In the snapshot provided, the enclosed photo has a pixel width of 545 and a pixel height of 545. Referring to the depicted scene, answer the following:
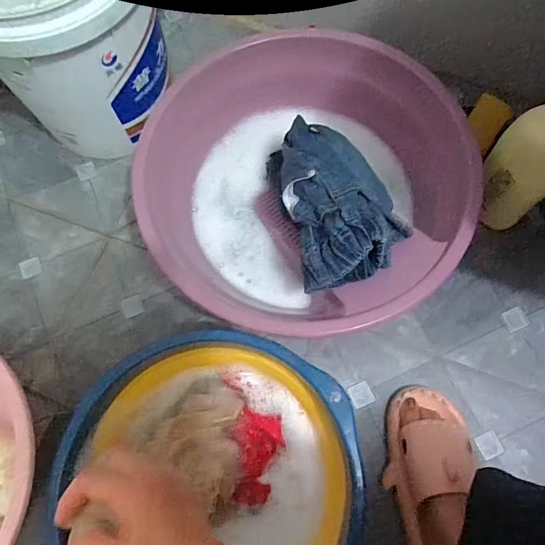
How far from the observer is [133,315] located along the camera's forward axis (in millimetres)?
699

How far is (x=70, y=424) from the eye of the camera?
50.1 cm

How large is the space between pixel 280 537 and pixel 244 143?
24.04 inches

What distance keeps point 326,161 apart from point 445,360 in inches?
14.87

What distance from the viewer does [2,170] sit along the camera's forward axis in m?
0.804

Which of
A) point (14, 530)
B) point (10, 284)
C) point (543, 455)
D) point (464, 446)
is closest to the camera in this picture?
point (14, 530)

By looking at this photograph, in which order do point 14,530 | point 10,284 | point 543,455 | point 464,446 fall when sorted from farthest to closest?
1. point 10,284
2. point 543,455
3. point 464,446
4. point 14,530

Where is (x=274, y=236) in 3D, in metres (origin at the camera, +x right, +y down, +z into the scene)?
(0.004, -0.059, 0.691)

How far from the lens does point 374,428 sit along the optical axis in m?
0.639

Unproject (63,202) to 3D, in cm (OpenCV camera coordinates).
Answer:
(-39.1, -13.1, 78.0)

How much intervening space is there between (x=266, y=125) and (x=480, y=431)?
62.2cm

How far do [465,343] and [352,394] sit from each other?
0.207m

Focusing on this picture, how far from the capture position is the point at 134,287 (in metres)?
0.717

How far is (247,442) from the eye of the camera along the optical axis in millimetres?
581

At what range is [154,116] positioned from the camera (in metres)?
0.627

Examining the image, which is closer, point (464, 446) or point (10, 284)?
point (464, 446)

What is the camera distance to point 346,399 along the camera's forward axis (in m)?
0.515

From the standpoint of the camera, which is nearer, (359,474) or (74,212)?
(359,474)

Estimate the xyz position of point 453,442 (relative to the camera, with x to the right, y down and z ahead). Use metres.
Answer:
(0.249, 0.234, 0.574)

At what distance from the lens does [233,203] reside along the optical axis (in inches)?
28.06

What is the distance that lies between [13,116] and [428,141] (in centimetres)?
80.3

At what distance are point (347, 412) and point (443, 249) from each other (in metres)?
0.248

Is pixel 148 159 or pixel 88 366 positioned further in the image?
pixel 88 366
